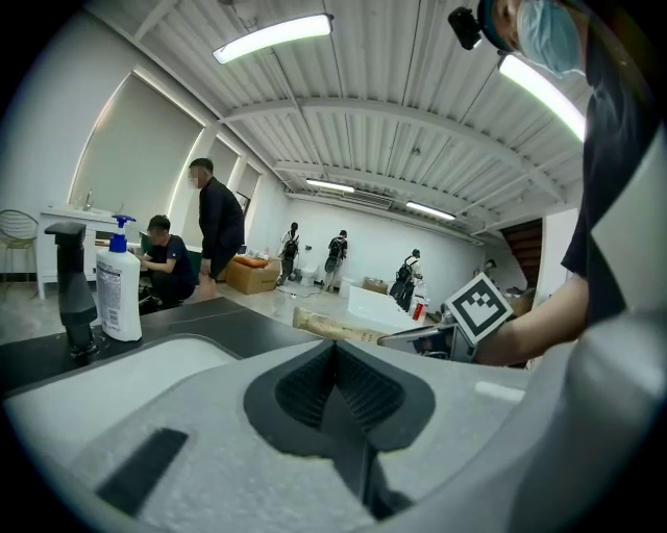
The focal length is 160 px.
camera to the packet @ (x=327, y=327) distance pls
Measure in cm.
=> 26.1 cm.
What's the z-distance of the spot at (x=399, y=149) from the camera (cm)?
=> 214.3 cm.
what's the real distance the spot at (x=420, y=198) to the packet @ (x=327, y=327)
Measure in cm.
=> 418.3 cm.
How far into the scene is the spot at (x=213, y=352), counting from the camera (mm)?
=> 232 mm.
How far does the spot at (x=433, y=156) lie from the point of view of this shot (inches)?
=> 79.9 in.
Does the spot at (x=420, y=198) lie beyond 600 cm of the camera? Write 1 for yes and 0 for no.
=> 0
